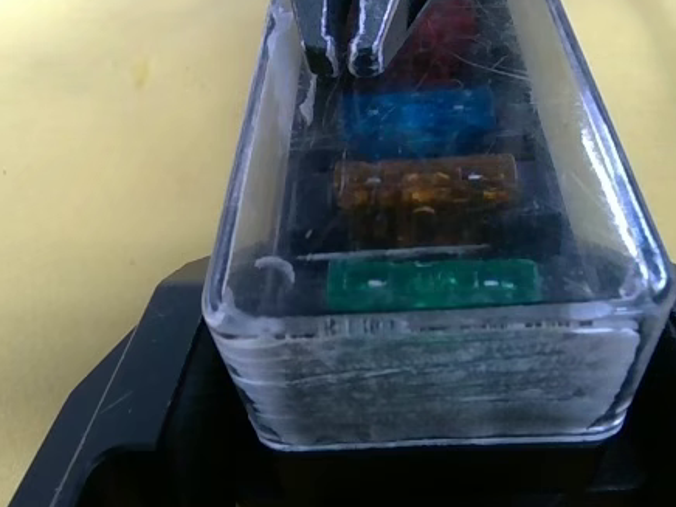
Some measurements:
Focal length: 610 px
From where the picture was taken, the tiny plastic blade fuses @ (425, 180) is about 7 cm away.
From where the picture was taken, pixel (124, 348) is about 7 cm away.
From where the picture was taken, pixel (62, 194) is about 13 cm away.
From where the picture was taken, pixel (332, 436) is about 6 cm away.
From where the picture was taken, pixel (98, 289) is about 11 cm away.
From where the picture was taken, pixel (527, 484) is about 7 cm away.
